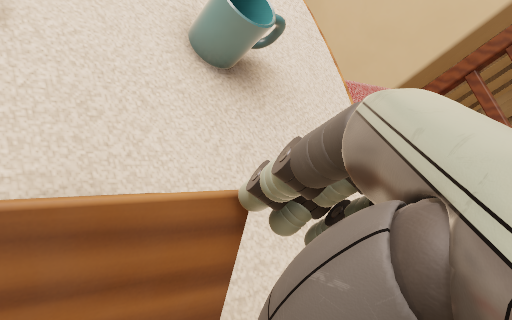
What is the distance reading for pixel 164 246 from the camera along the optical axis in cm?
23.1

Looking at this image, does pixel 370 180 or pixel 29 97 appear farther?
pixel 29 97

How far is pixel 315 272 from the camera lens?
97 mm

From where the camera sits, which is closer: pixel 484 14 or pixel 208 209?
pixel 208 209

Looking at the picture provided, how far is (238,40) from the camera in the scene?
0.467m

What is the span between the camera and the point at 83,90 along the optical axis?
38.3cm

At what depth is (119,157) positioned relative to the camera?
1.220ft

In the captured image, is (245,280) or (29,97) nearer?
(29,97)

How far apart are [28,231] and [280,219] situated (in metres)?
0.118

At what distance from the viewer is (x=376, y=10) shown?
184.1 cm

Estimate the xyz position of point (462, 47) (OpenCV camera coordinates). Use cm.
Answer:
(71.8, -39.1, 164.7)

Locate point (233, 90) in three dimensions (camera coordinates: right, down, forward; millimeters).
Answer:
(-24, -74, 501)

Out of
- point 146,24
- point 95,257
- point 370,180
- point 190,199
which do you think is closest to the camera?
point 370,180

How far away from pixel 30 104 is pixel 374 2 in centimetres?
172.4

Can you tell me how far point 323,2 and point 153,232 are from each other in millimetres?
1979

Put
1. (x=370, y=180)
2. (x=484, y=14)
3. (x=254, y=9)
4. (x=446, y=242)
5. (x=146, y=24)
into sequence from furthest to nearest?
(x=484, y=14)
(x=254, y=9)
(x=146, y=24)
(x=370, y=180)
(x=446, y=242)

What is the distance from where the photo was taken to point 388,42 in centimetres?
180.1

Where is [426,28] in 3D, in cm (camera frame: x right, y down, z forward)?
(60.7, -46.8, 168.6)

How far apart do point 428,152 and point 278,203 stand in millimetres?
127

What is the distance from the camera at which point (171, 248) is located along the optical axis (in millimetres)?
234

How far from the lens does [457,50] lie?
1655 millimetres

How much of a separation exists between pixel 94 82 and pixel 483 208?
36.5 cm

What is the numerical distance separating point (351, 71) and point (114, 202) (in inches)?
71.68
